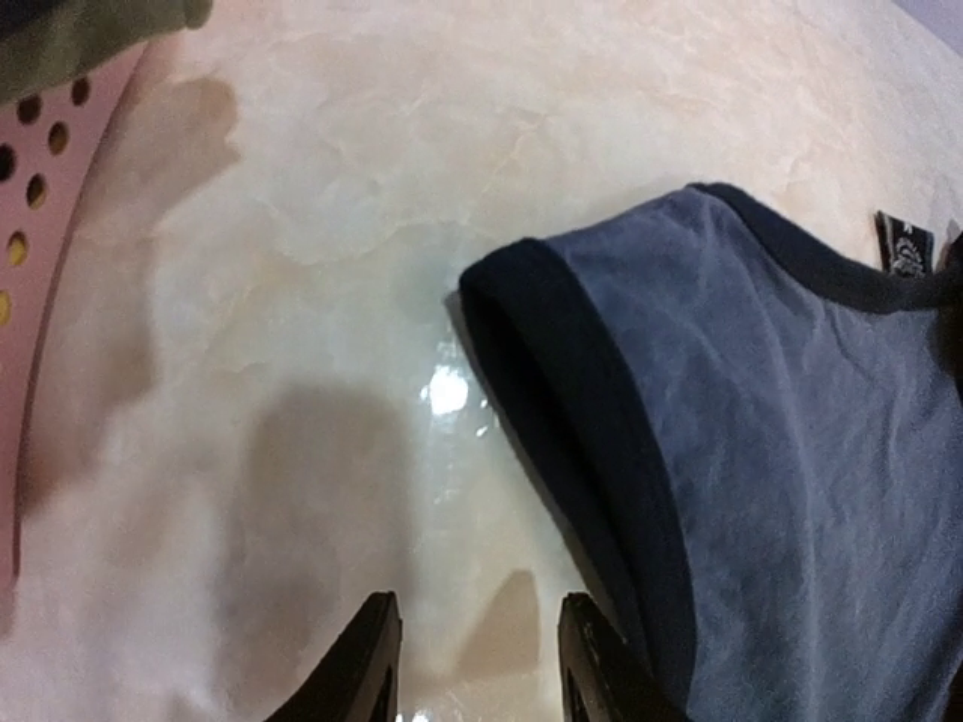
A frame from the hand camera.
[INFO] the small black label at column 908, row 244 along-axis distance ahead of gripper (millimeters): 100
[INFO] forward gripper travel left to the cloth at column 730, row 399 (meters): 0.040
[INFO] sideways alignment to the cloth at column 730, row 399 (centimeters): right: 6.3
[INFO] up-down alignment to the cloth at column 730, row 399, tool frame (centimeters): up: 2.7
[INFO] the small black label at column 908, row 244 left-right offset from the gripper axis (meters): right: 0.177
